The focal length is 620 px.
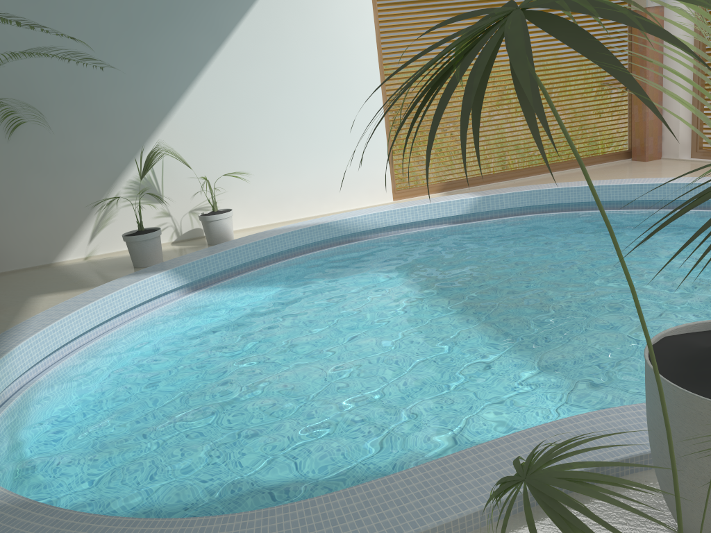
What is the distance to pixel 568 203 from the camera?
7923 mm

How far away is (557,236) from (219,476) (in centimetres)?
492

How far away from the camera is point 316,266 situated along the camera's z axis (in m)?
6.87

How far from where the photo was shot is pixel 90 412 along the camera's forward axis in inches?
160

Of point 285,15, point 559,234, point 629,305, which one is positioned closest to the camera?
point 629,305

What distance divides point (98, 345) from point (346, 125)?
4.35m

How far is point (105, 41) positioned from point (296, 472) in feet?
19.4

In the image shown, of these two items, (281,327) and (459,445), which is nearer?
(459,445)

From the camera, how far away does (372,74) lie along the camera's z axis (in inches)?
318

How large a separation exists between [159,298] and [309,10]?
404cm

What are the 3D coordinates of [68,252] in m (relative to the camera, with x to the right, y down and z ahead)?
(-3.46, -0.16, 7.42)

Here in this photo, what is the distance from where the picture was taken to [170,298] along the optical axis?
6299 mm

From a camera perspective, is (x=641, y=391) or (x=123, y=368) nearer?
(x=641, y=391)

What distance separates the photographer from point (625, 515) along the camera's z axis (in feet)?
7.17

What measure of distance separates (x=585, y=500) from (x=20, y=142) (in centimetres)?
701

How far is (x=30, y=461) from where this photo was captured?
11.6 ft

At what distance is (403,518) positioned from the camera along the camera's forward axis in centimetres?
219

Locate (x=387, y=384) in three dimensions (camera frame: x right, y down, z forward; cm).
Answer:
(20, 75, 393)

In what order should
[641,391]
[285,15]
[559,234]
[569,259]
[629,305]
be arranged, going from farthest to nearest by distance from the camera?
[285,15], [559,234], [569,259], [629,305], [641,391]

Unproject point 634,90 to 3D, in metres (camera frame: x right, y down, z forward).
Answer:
(0.31, -0.19, 0.68)

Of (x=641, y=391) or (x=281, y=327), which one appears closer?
(x=641, y=391)

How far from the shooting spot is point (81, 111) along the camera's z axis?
712 cm

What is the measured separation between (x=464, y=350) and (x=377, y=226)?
144 inches
